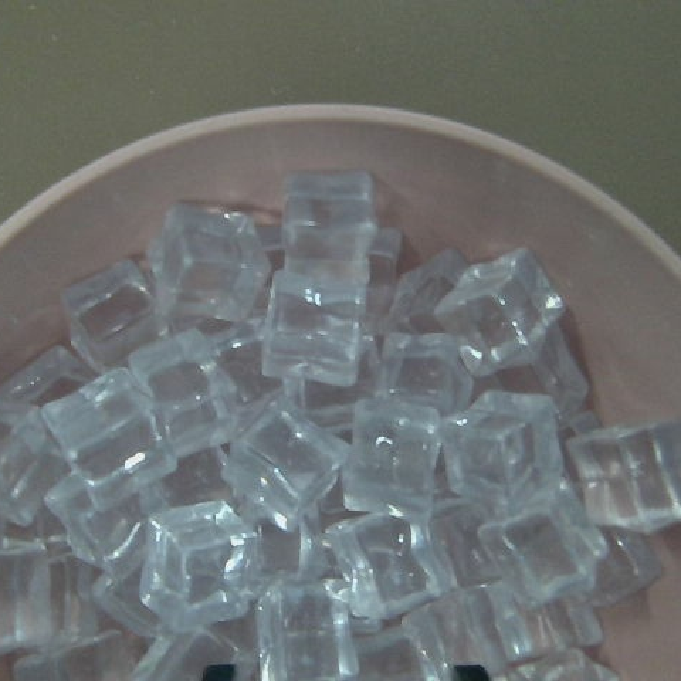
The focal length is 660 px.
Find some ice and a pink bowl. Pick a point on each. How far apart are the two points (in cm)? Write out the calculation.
Ice: at (640, 483), depth: about 16.4 cm
Pink bowl: at (661, 351), depth: about 16.2 cm
Gap in the image plane: about 3.3 cm
Depth gap = 16.4 - 16.2 = 0.2 cm
Distance = sqrt(gap in the image plane^2 + depth gap^2) = sqrt(3.3^2 + 0.2^2) = 3.3 cm
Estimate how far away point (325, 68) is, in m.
0.244
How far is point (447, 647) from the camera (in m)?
0.173
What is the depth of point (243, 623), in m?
0.173
